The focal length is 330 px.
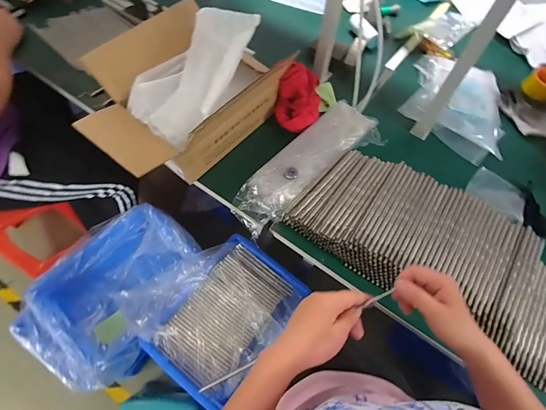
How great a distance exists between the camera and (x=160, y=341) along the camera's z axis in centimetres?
86.1

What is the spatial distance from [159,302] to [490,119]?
96.7 centimetres

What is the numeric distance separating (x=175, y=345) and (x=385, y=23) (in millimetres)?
1076

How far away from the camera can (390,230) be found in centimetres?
60.7

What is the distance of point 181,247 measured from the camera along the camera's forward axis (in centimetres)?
100.7

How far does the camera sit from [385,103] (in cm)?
84.4

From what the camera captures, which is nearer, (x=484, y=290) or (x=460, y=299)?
(x=460, y=299)

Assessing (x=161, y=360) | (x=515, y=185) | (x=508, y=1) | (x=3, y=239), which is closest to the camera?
(x=508, y=1)

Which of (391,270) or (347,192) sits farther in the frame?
(347,192)

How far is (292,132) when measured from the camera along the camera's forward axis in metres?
0.76

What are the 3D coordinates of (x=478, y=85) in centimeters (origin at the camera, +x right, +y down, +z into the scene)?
(51.3, -29.8, 82.0)

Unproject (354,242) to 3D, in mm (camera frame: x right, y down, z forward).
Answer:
(149, 69, 603)

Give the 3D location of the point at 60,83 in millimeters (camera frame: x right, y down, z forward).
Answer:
(-591, -339, 917)

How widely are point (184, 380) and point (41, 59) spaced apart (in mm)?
937

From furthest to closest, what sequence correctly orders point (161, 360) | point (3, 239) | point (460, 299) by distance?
point (3, 239) → point (161, 360) → point (460, 299)

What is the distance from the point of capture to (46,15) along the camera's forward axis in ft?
3.02

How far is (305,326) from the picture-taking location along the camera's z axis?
354 millimetres

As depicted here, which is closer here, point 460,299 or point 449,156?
point 460,299

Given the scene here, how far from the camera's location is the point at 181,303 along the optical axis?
910mm

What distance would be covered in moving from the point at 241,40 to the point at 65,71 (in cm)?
58.5

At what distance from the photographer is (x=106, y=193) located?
1022 millimetres

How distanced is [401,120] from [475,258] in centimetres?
39.6

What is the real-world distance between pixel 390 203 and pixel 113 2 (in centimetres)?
93.4
